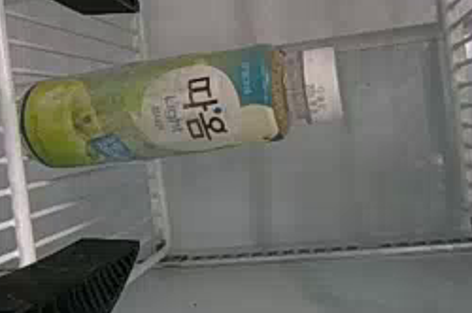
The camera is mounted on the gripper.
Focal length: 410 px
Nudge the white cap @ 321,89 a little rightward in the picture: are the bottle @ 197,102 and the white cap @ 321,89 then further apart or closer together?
Further apart

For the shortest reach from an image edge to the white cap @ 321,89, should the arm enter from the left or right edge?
Right

